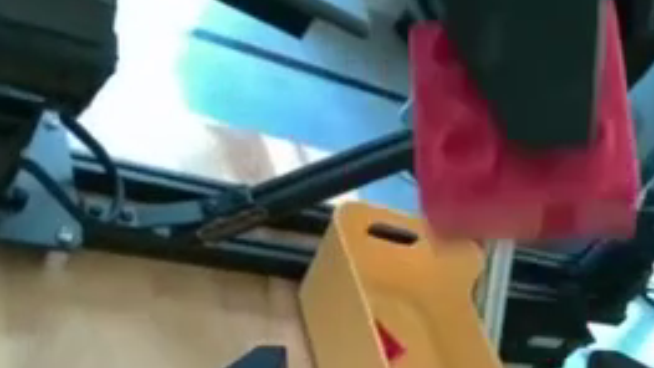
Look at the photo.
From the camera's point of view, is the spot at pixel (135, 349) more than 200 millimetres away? yes
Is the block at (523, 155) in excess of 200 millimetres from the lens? no
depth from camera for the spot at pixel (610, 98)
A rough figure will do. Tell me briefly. Close to 127 millimetres.
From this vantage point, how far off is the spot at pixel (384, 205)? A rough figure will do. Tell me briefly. It's about 619 millimetres away.
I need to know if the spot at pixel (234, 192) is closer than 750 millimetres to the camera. yes
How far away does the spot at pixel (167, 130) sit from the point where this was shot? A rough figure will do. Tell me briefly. Maybe 671 millimetres.
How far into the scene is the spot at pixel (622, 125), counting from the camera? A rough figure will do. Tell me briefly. It's roughly 127 millimetres from the lens.
